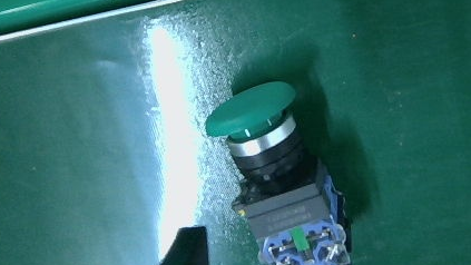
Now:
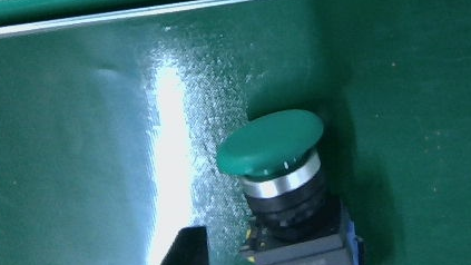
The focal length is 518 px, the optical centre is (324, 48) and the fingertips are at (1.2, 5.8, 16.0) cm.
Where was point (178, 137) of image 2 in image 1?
[174, 116]
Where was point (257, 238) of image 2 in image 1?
[247, 195]
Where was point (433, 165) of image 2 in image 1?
[397, 122]
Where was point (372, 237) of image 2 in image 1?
[351, 191]
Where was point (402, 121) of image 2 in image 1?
[367, 85]
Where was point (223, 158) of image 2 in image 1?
[210, 124]
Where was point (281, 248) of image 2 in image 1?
[266, 200]
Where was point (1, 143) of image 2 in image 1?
[19, 134]
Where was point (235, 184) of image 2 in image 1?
[226, 152]
